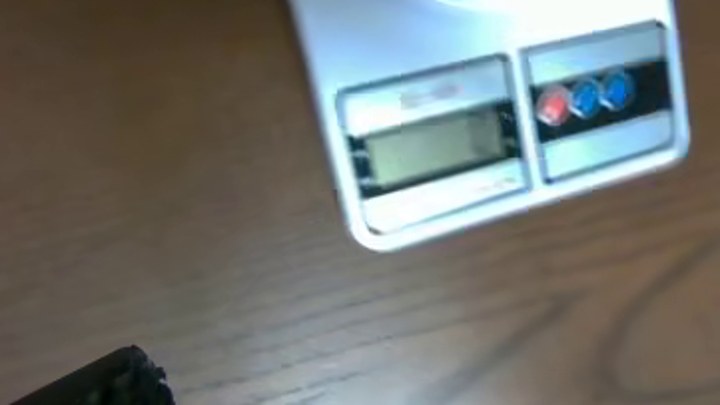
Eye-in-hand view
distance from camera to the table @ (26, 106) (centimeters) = 23.7
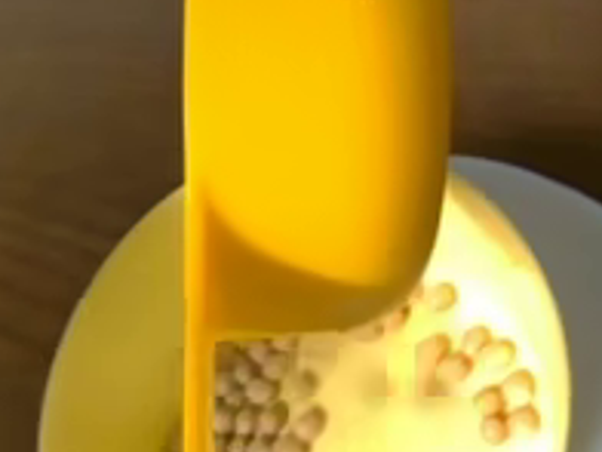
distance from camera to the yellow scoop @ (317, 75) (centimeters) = 10.2
